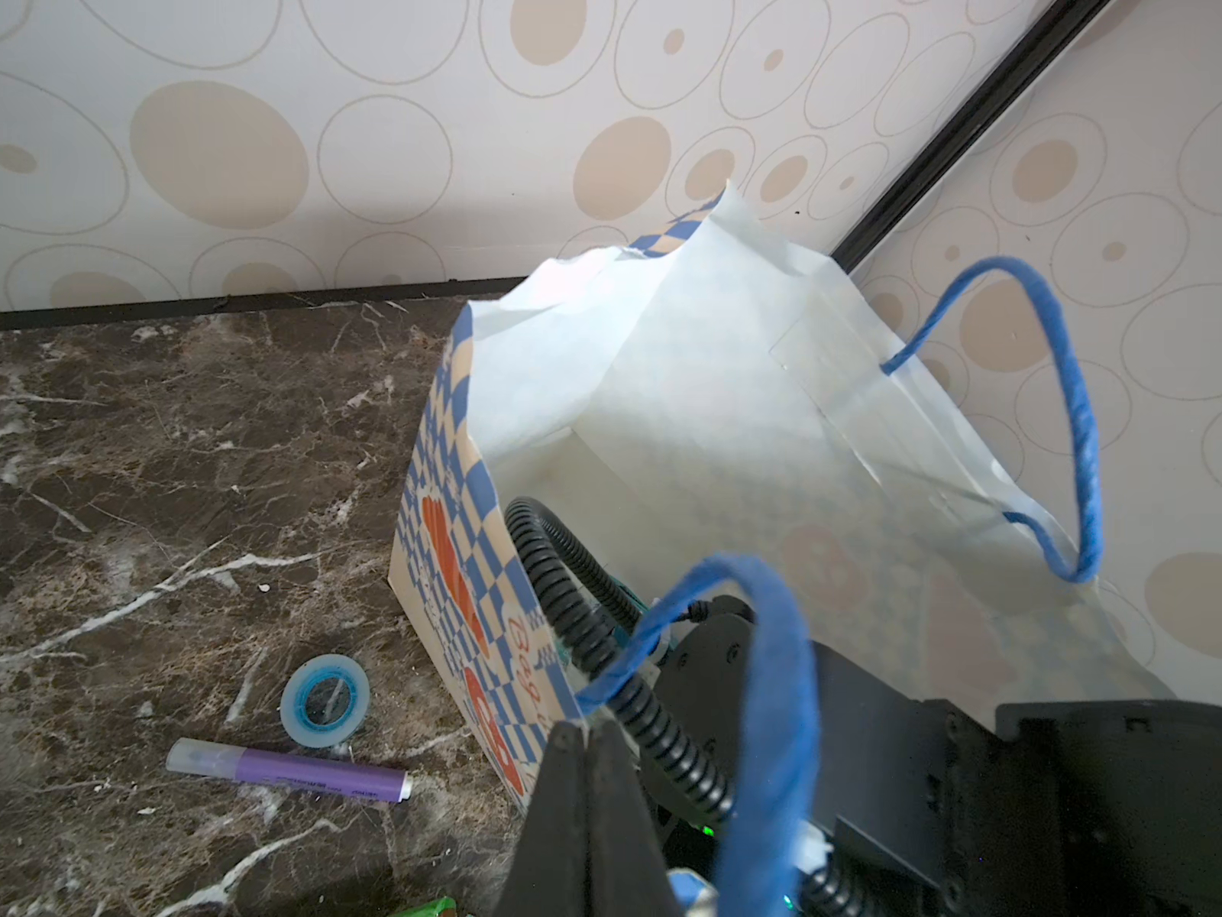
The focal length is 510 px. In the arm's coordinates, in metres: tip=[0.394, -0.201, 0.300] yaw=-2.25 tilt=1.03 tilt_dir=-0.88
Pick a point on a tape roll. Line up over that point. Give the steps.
Tape roll: at (332, 666)
Spot straight below the gripper: (449, 768)
Error right in the picture ≈ -0.081 m
Error up in the picture ≈ 0.052 m
Picture right, in the arm's axes = (cos(yaw), sin(yaw)) = (cos(-2.25), sin(-2.25)) = (-0.628, -0.778)
Picture up, in the arm's axes = (-sin(yaw), cos(yaw)) = (0.778, -0.628)
Move = error right * picture right + error up * picture up = -0.081 * (-0.628, -0.778) + 0.052 * (0.778, -0.628) = (0.091, 0.030) m
Goal = tip + move = (0.394, -0.201) + (0.091, 0.030) = (0.485, -0.171) m
Length of the move = sqrt(0.091^2 + 0.030^2) = 0.096 m
Lined up before the move (within 0.02 m)? 0.096 >= 0.02, so no
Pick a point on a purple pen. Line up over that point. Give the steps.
Purple pen: at (205, 759)
Spot straight below the gripper: (449, 768)
Error right in the picture ≈ -0.137 m
Error up in the picture ≈ 0.005 m
Picture right, in the arm's axes = (cos(yaw), sin(yaw)) = (cos(-2.25), sin(-2.25)) = (-0.628, -0.778)
Picture up, in the arm's axes = (-sin(yaw), cos(yaw)) = (0.778, -0.628)
Move = error right * picture right + error up * picture up = -0.137 * (-0.628, -0.778) + 0.005 * (0.778, -0.628) = (0.090, 0.103) m
Goal = tip + move = (0.394, -0.201) + (0.090, 0.103) = (0.484, -0.098) m
Length of the move = sqrt(0.090^2 + 0.103^2) = 0.137 m
Lined up before the move (within 0.02 m)? 0.137 >= 0.02, so no
